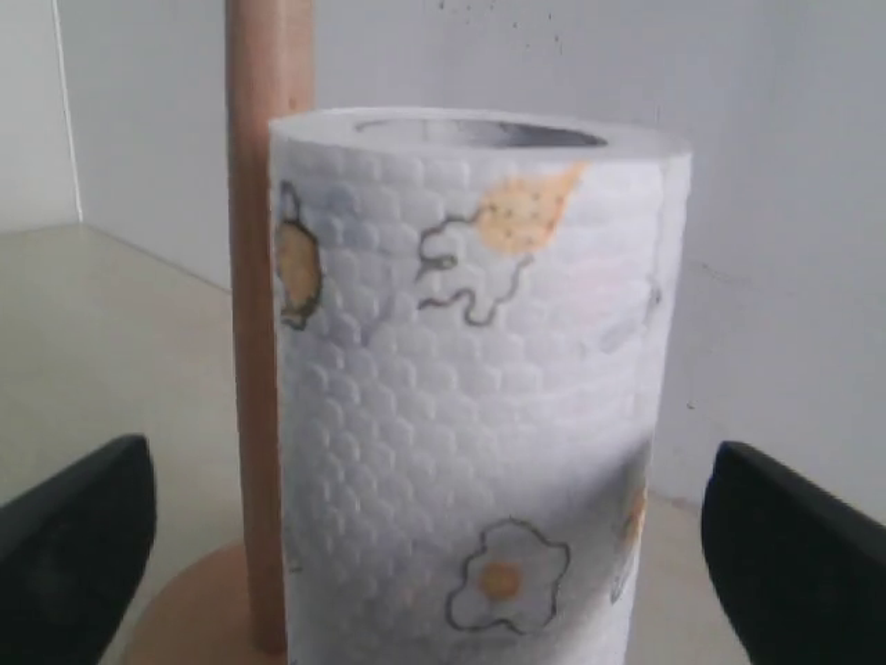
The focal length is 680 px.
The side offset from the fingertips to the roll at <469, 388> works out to 5 mm right.
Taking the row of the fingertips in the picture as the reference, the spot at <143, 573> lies below it.
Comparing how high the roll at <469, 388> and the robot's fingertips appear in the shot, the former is higher.
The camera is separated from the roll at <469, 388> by 103 mm.
